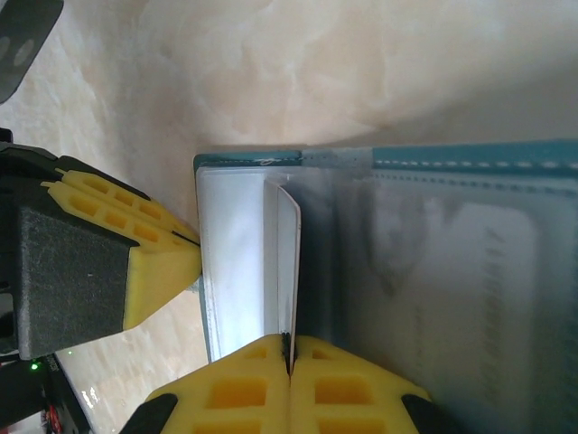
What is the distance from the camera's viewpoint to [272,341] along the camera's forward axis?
0.085m

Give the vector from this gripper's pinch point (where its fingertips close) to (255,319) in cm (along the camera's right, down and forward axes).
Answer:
(-1.4, 0.3, 4.5)

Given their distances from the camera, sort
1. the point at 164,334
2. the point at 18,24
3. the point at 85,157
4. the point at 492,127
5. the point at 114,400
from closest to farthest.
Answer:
1. the point at 492,127
2. the point at 18,24
3. the point at 164,334
4. the point at 85,157
5. the point at 114,400

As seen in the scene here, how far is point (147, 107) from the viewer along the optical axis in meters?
0.176

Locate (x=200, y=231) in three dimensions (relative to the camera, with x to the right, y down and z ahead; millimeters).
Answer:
(-36, 4, 144)

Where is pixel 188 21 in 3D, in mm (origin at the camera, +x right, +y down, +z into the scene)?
(-41, -82, 144)

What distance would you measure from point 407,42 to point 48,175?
0.424 ft

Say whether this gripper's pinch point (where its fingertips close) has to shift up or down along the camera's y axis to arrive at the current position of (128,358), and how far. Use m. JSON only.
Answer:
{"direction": "down", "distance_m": 0.061}

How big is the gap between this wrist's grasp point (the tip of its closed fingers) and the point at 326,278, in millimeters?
28

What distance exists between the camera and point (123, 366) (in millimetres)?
256

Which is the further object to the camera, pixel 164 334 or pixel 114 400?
pixel 114 400

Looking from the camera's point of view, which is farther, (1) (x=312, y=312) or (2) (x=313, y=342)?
(1) (x=312, y=312)

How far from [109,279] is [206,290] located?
40mm

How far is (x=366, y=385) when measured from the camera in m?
0.068

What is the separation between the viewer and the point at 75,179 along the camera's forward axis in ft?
0.449

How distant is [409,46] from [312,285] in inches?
2.94

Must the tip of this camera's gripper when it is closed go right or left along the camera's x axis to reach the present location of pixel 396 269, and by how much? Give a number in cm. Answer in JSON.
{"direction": "right", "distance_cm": 2.8}

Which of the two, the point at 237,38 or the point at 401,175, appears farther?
the point at 237,38

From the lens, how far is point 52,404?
382mm

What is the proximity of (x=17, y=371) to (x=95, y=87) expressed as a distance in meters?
0.334

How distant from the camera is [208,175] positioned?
0.444ft

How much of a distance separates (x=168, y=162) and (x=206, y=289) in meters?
0.065

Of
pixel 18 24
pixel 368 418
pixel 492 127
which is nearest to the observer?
pixel 368 418

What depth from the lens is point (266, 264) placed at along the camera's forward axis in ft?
0.420

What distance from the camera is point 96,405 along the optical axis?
317 millimetres

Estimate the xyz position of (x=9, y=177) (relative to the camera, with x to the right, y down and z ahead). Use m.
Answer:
(-0.094, -0.014, 0.118)

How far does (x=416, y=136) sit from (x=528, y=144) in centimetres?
2.6
